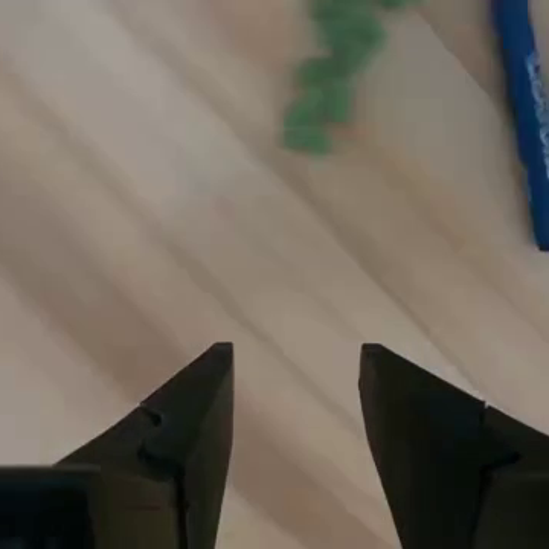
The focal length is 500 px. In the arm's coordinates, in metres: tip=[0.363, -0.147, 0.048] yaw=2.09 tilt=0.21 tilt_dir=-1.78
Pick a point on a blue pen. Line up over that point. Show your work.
Blue pen: pixel (511, 32)
Going straight down, the gripper lands at: (312, 304)
Error right in the picture ≈ 0.049 m
Error up in the picture ≈ 0.076 m
Picture right, in the arm's axes = (cos(yaw), sin(yaw)) = (cos(2.09), sin(2.09)) = (-0.496, 0.868)
Picture up, in the arm's axes = (-sin(yaw), cos(yaw)) = (-0.868, -0.496)
Move = error right × picture right + error up × picture up = 0.049 × (-0.496, 0.868) + 0.076 × (-0.868, -0.496) = (-0.090, 0.005) m
Goal = tip + move = (0.363, -0.147) + (-0.090, 0.005) = (0.273, -0.142) m
Distance to move = √((-0.090)² + 0.005²) = 0.090 m
Lined up to begin with (within 0.02 m)? 0.090 ≥ 0.02, so no
